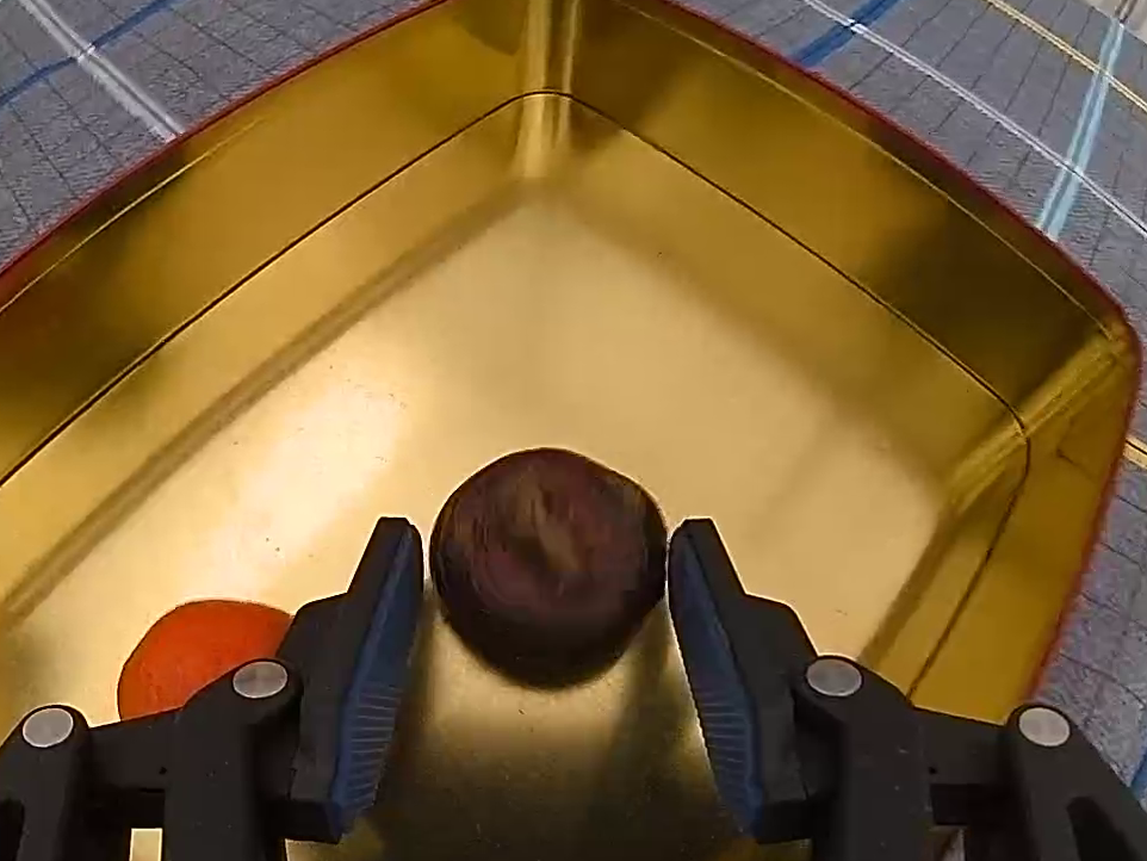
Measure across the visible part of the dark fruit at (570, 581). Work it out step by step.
True size ≈ 3.8 cm
Edges: (448, 497), (640, 629)
Size in the image = sqrt((640 - 448)^2 + (629 - 497)^2) = 233 px
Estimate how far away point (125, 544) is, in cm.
13.6
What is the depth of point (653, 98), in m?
0.18
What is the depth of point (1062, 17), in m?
0.29
